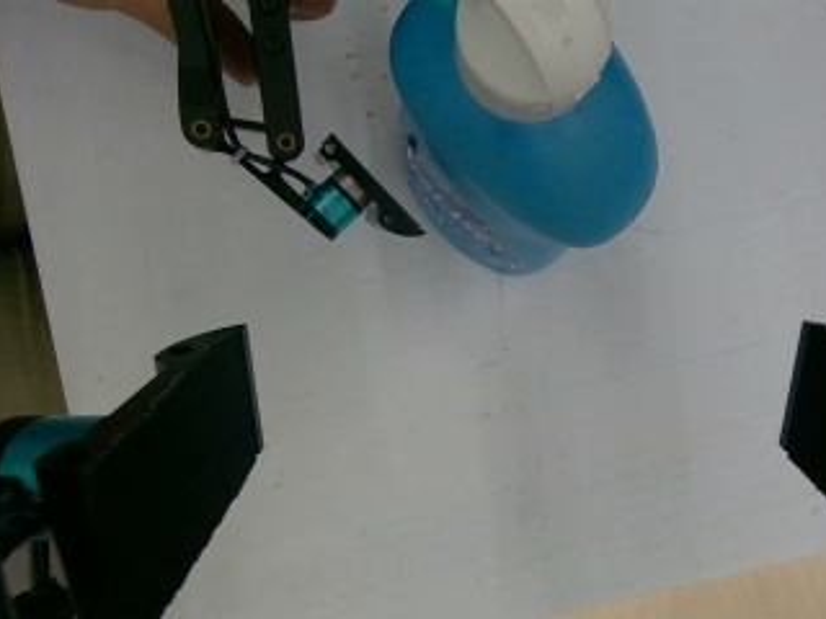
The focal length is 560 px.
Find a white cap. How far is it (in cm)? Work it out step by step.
Pixel: (533, 45)
Edge pixels: (458, 60), (605, 60)
Size in pixels = 605 - 458 = 147 px
True size ≈ 3.0 cm
Depth = focal length × true size / size in pixels = 560 × 3.0 / 147 = 11.4 cm
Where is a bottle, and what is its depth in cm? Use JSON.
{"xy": [525, 125], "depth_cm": 13.0}
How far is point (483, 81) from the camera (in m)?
0.12
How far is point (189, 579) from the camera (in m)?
0.29
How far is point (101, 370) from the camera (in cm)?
29.3
